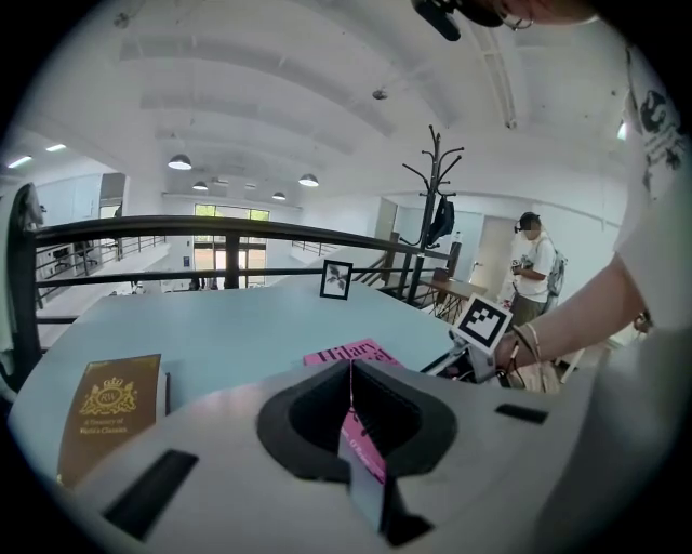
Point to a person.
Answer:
(534, 272)

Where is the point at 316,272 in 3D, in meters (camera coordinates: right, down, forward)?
(-0.171, -0.023, 0.914)

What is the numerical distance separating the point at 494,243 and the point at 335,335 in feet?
14.218

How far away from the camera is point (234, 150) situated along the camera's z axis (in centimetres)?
360.4

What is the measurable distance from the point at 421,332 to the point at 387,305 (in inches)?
8.19

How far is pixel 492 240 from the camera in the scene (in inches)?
115.84

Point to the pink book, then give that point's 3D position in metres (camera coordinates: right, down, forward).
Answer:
(349, 352), at (0.007, 0.155, 0.311)

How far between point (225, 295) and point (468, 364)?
2.236 ft

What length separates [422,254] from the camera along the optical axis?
2.898 feet

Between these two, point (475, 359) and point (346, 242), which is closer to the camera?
point (475, 359)

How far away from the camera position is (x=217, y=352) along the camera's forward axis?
261 millimetres

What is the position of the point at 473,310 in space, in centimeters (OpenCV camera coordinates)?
(18.4, 4.9, 19.8)

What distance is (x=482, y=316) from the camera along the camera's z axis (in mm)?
186

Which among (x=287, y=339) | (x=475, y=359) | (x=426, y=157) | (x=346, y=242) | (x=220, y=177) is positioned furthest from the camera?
(x=220, y=177)

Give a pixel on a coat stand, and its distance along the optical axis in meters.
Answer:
(429, 206), 0.827 meters

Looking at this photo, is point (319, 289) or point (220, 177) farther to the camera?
point (220, 177)

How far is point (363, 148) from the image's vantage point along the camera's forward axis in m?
3.789

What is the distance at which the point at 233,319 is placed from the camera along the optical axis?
0.377 m

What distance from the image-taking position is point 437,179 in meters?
0.781

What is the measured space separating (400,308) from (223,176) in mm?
6793
